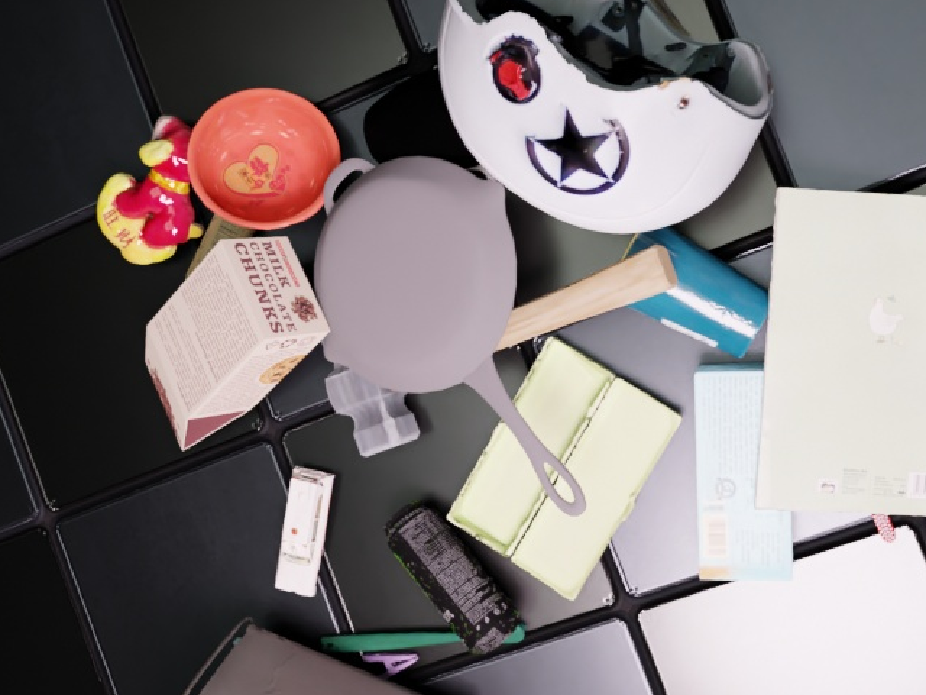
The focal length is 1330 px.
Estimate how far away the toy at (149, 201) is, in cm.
119.0
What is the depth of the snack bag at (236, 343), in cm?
115.4
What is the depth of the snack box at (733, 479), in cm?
107.3
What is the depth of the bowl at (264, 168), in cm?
115.4
